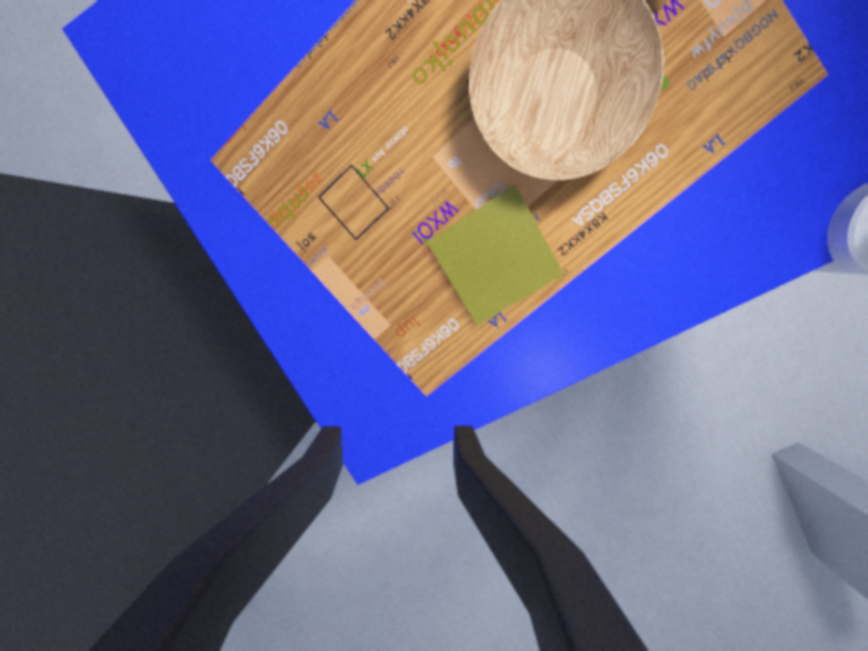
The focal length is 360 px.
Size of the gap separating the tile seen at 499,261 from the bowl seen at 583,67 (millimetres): 24
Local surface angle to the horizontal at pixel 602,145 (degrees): 43
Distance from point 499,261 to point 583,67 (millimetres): 186
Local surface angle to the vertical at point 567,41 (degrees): 54
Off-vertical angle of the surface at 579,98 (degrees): 90
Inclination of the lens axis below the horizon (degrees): 78
